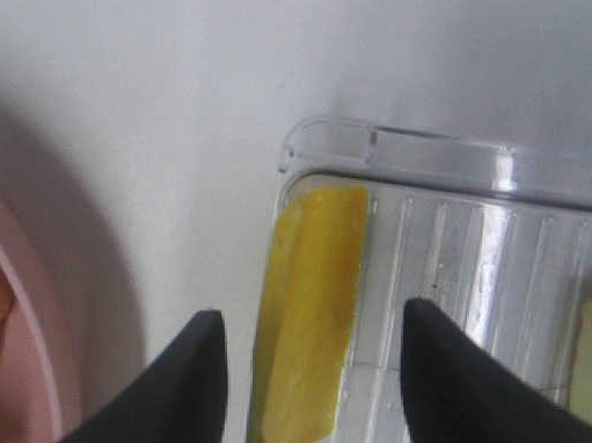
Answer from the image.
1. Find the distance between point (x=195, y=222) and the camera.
18cm
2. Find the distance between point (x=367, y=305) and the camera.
19cm
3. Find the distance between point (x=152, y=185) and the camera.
18cm
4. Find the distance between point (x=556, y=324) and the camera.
19cm
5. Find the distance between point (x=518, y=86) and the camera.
18cm
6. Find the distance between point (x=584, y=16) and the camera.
17cm
